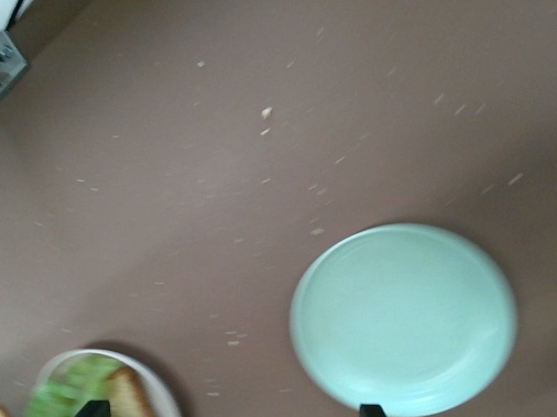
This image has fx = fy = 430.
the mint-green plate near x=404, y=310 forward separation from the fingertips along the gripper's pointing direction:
0.249 meters.
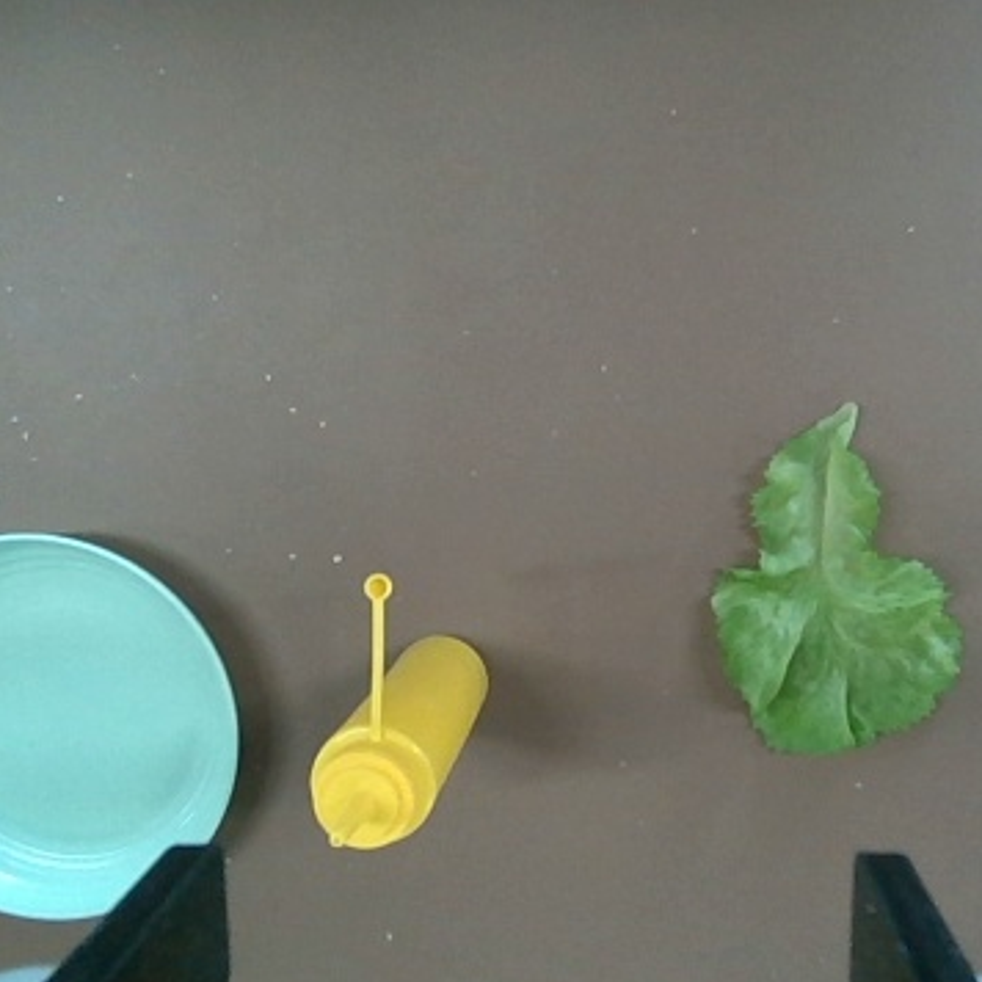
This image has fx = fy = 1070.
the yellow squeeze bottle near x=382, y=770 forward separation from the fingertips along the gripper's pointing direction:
0.220 meters.
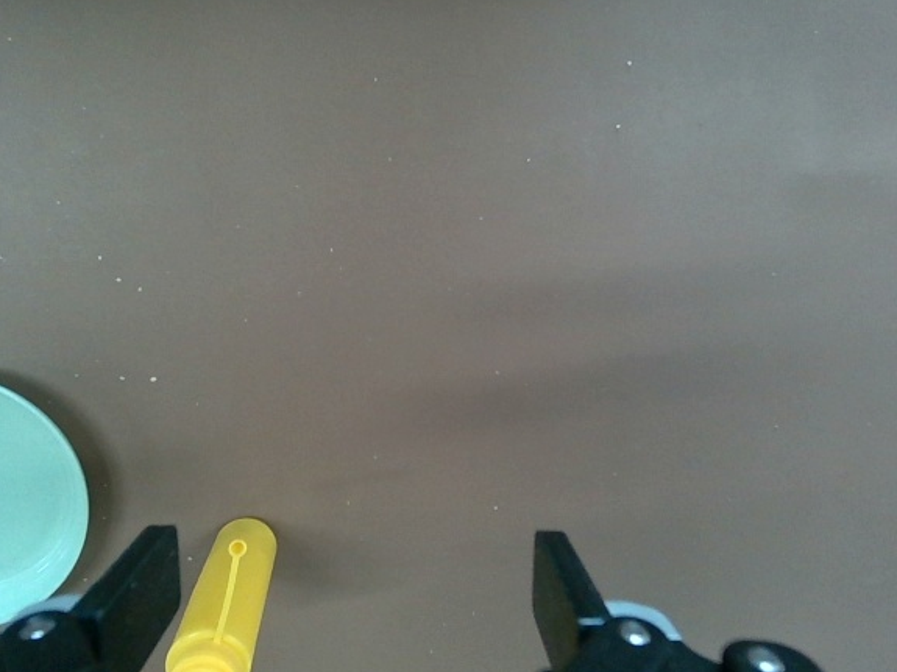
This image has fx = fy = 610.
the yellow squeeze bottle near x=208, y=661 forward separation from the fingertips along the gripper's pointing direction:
0.151 meters.
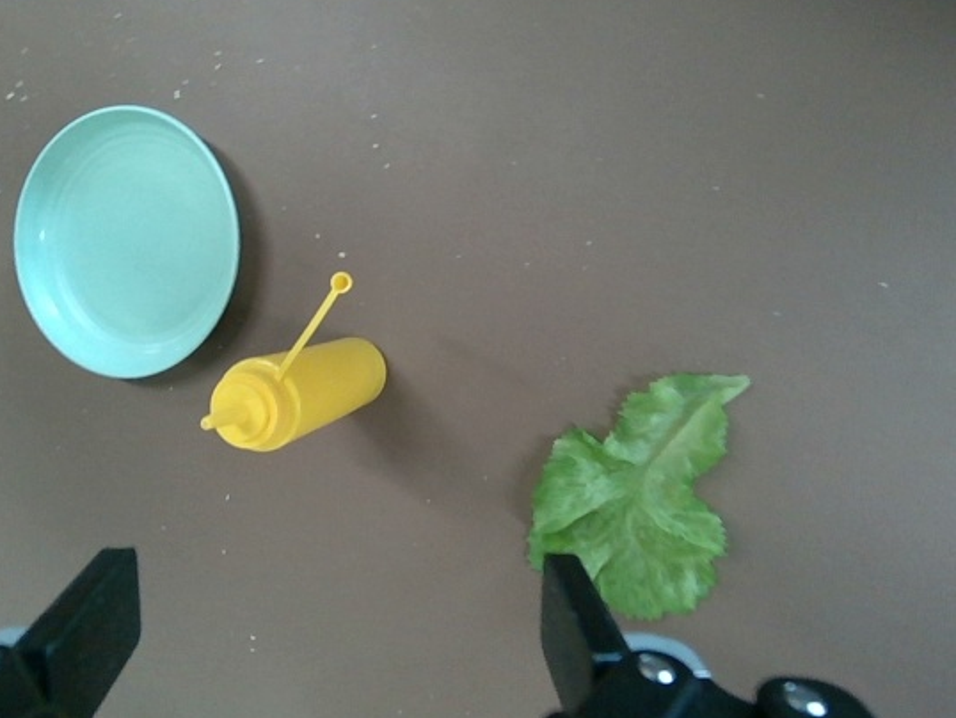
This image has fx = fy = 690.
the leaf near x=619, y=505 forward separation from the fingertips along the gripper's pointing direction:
0.243 meters.
